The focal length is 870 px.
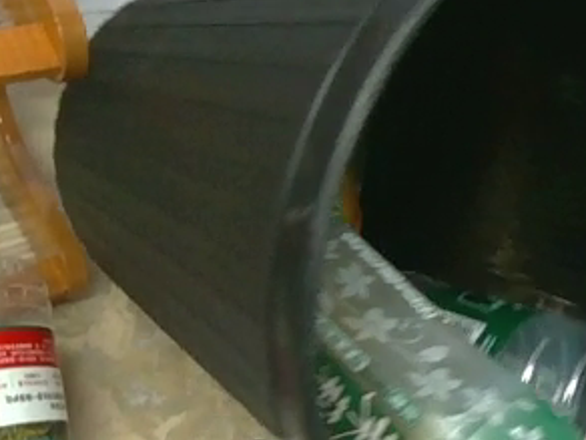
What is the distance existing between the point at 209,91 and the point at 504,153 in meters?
0.181

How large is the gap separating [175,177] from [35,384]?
160 millimetres

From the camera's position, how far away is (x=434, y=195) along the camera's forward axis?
427 millimetres

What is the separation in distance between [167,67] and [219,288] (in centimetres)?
10.3

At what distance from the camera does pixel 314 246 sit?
0.693 ft

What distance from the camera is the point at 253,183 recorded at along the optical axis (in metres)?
0.235

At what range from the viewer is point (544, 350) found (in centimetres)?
29.5

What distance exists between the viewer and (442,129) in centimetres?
41.9

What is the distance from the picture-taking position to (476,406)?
257 millimetres

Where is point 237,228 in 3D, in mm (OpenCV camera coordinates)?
(-13, 3, 240)

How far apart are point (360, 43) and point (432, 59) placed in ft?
0.639

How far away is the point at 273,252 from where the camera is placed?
216 mm

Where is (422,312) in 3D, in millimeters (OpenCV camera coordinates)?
(44, 31, 291)

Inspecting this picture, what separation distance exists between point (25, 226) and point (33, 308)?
0.096m

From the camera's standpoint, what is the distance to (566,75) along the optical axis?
1.233 feet

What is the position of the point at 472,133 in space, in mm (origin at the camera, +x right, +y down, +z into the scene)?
(87, -42, 414)

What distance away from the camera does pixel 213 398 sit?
504 millimetres

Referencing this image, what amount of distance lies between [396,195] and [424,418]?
0.611 feet
